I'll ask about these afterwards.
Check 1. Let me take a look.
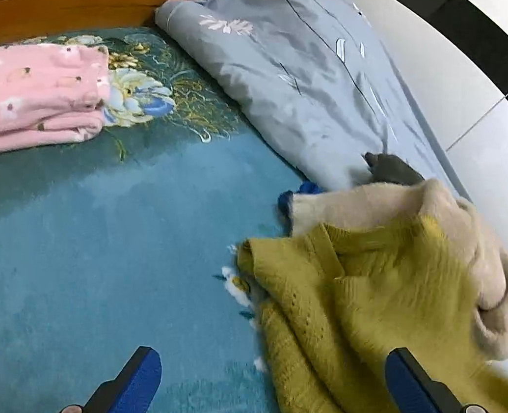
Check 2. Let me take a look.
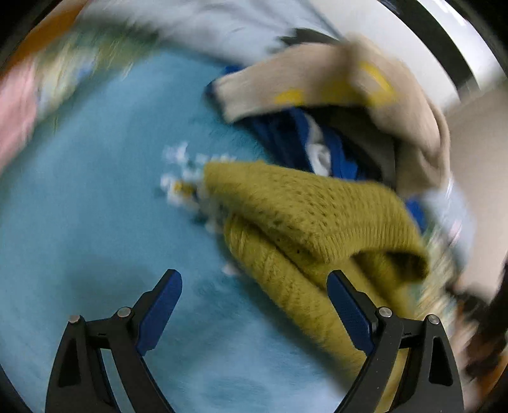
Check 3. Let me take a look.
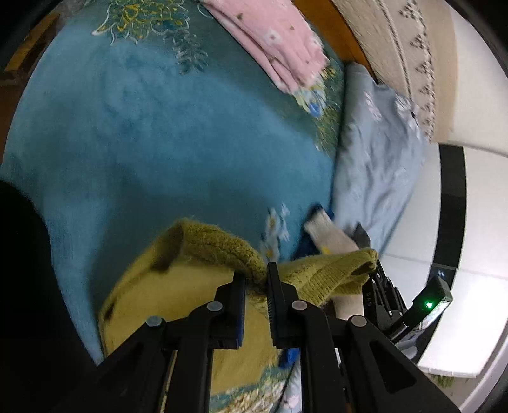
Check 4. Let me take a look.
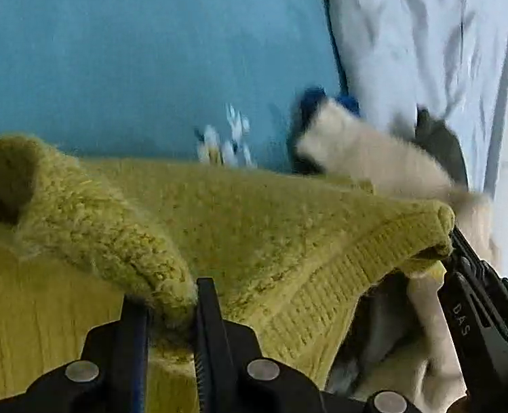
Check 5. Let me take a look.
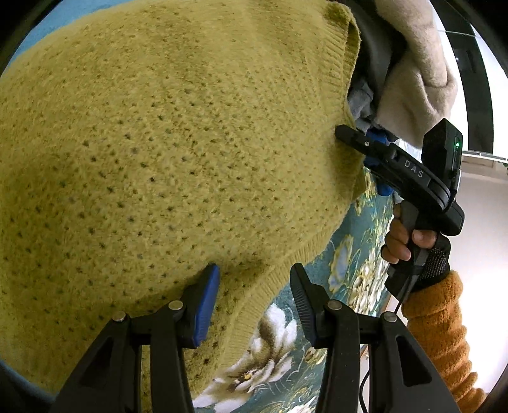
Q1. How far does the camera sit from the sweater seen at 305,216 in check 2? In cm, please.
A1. 15.4 cm

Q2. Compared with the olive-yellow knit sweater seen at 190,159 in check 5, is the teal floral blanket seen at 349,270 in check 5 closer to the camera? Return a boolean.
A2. False

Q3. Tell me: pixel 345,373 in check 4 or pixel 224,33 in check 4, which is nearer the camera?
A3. Pixel 224,33 in check 4

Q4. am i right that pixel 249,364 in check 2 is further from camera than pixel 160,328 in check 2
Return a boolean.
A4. True

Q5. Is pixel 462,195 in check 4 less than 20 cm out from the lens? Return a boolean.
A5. False

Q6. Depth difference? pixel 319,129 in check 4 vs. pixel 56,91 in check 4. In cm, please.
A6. 19.2 cm

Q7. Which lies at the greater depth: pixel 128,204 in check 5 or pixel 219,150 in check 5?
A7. Pixel 219,150 in check 5

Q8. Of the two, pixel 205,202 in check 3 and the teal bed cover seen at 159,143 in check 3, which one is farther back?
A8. Pixel 205,202 in check 3

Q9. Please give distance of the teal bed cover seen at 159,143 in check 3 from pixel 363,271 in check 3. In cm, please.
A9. 30.6 cm

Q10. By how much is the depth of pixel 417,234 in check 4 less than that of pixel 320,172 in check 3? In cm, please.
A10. 36.9 cm

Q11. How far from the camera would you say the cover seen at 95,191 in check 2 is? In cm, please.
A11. 15.7 cm

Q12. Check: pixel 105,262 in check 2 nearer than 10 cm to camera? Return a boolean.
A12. False

